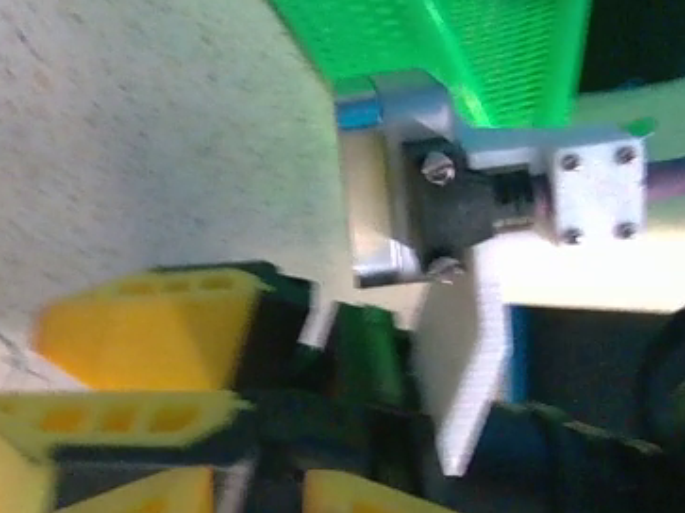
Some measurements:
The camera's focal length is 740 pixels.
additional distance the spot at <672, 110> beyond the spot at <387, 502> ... 407 mm.
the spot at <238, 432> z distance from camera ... 137 mm.
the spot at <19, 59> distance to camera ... 244 mm.
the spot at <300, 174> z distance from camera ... 392 mm.
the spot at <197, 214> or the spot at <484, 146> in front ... The spot at <484, 146>.
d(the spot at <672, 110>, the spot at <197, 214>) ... 327 mm.
